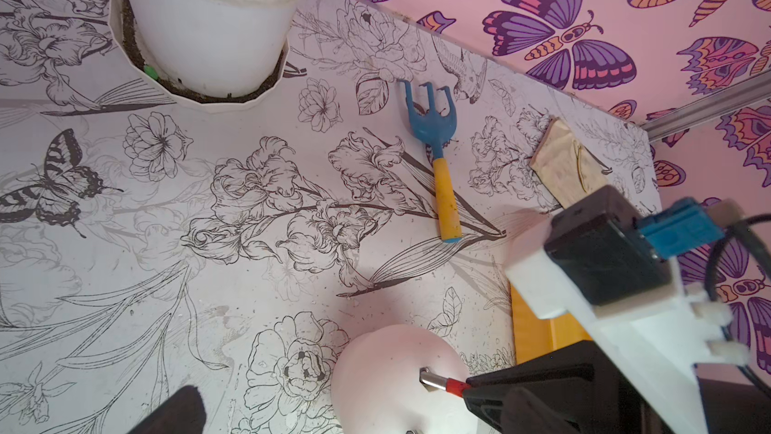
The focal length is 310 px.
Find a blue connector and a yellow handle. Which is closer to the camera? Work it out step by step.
Blue connector: at (679, 229), depth ≈ 10.1 cm
Yellow handle: at (447, 208), depth ≈ 38.7 cm
Depths: 10.1 < 38.7
Closer to the camera: blue connector
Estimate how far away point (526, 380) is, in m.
0.174
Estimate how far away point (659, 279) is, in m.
0.104
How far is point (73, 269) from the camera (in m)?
0.245
